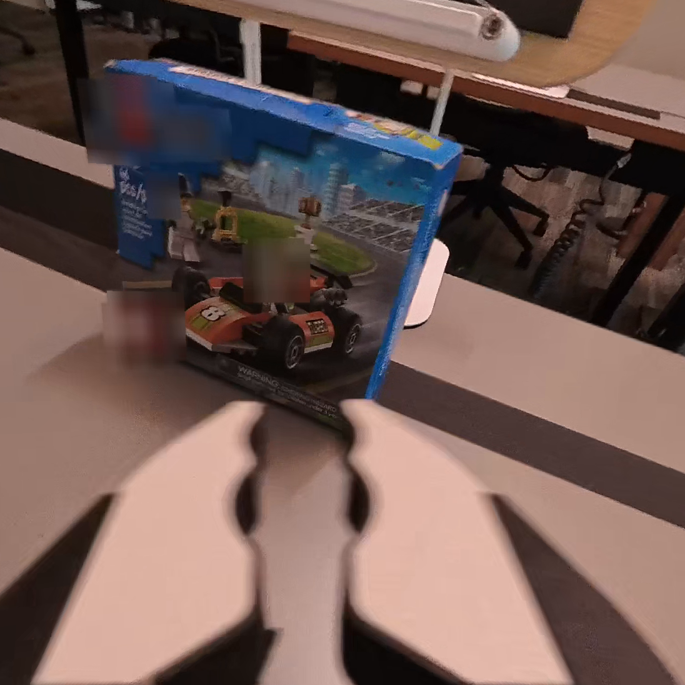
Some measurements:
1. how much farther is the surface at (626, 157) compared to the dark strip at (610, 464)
1.067 meters.
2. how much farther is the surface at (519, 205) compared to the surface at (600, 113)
1.044 meters.
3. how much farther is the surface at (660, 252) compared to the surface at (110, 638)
2.370 meters.
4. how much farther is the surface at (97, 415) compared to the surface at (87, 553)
0.189 meters.
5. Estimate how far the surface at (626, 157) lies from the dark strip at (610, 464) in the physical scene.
1.271 meters.
